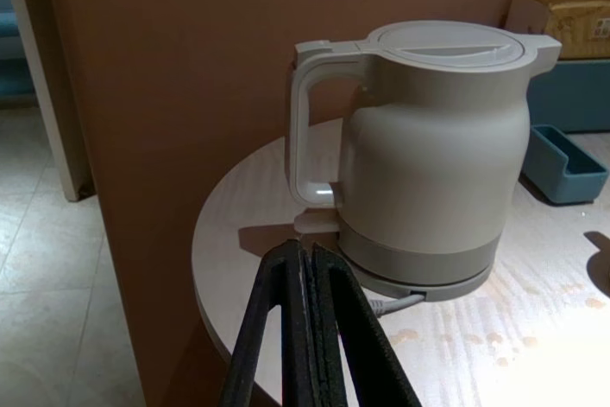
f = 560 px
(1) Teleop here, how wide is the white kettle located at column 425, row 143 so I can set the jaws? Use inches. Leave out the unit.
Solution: 7.0
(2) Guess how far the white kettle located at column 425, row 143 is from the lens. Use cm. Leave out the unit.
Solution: 38.6
